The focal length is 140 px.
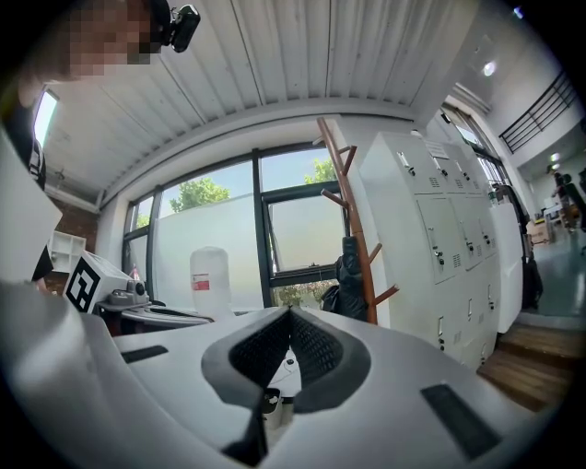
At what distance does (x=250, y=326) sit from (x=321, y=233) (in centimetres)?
137.7

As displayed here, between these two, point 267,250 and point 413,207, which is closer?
point 413,207

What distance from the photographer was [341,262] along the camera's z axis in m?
0.354

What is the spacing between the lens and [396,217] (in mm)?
691

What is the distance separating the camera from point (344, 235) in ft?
4.701

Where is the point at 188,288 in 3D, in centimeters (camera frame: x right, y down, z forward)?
(-119.2, 61.6, 130.1)

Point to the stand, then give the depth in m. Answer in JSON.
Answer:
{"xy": [341, 183], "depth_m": 0.412}

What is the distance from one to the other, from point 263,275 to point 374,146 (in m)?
1.303

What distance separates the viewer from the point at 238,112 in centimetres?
120.5

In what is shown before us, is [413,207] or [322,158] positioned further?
[322,158]

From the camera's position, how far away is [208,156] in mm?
1432

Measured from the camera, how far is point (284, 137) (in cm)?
141.6

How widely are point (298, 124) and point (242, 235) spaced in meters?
1.306

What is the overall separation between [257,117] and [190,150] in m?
0.895

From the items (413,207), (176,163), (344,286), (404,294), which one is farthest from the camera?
(176,163)

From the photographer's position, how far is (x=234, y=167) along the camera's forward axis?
60.59 inches

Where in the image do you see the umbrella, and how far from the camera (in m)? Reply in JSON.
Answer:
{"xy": [349, 280], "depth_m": 0.322}

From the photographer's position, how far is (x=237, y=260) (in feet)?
4.249

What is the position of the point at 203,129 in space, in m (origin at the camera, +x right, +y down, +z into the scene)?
(-1.036, -1.223, 1.222)
